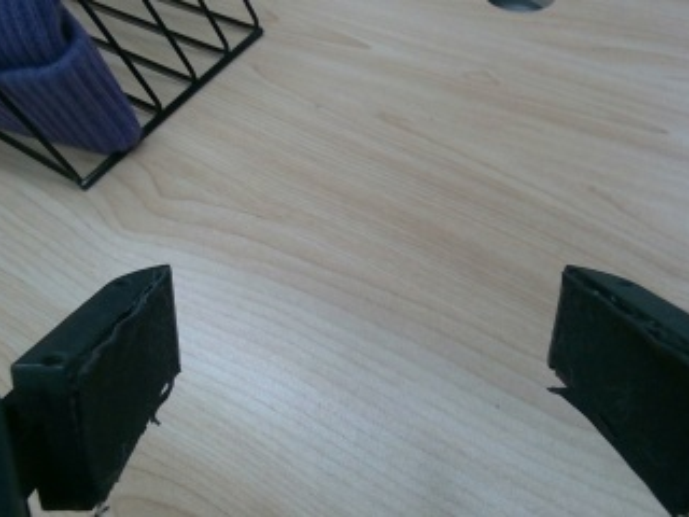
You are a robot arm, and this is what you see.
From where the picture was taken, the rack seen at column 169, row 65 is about 0.29 meters away.
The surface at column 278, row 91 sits 0.28 meters from the camera.
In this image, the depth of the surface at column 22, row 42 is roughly 0.20 meters.
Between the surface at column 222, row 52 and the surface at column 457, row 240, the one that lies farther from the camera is the surface at column 222, row 52.
